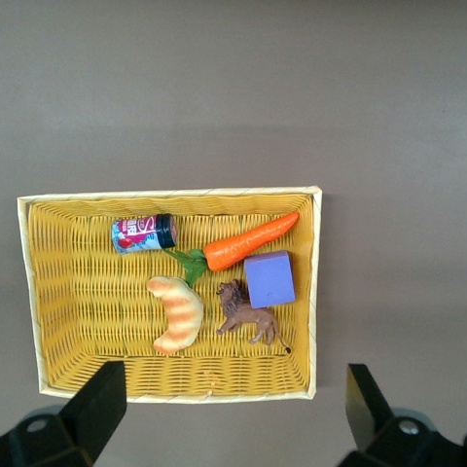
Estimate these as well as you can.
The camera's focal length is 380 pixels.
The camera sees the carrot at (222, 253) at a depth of 50.4 centimeters.
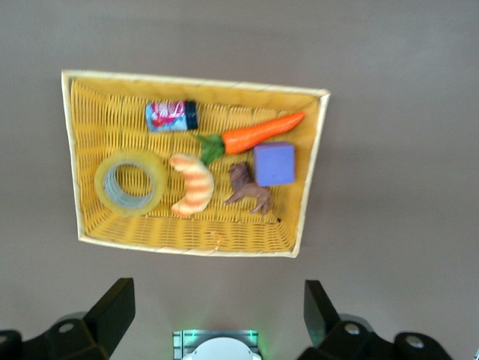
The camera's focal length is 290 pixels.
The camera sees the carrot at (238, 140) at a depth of 47.1 centimeters.
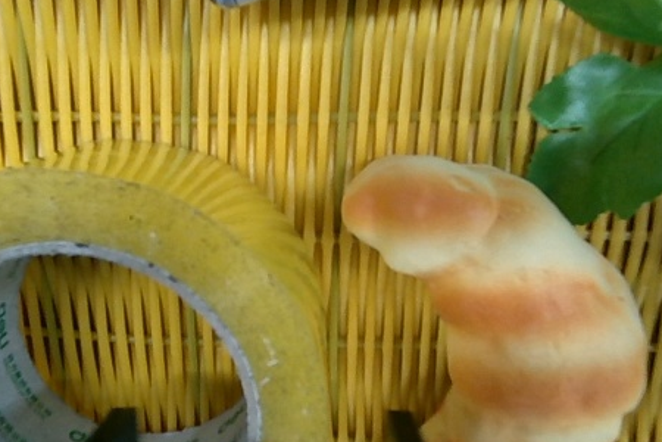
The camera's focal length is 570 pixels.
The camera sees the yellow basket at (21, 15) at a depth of 14.9 centimeters.
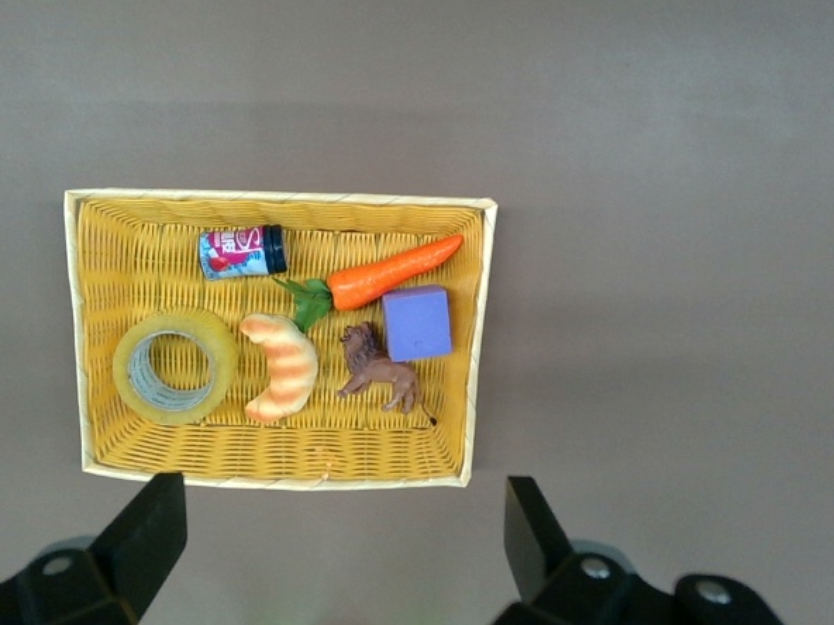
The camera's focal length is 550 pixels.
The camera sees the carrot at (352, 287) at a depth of 53.1 centimeters.
